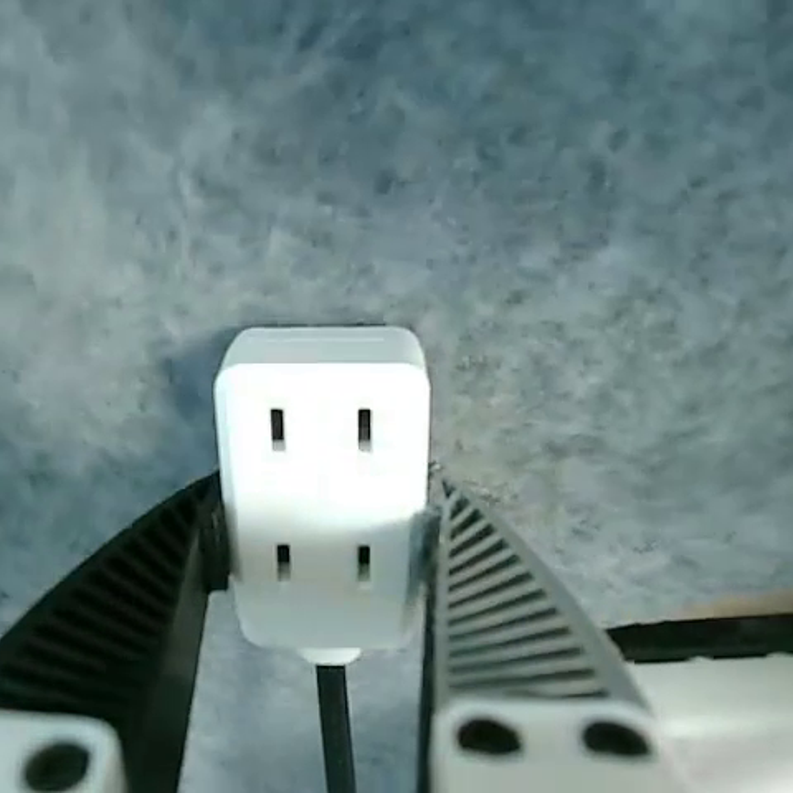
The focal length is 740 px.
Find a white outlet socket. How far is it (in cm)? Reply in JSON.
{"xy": [324, 471], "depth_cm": 11.8}
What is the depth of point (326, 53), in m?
0.115
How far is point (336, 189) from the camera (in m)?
0.124
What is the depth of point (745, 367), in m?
0.136
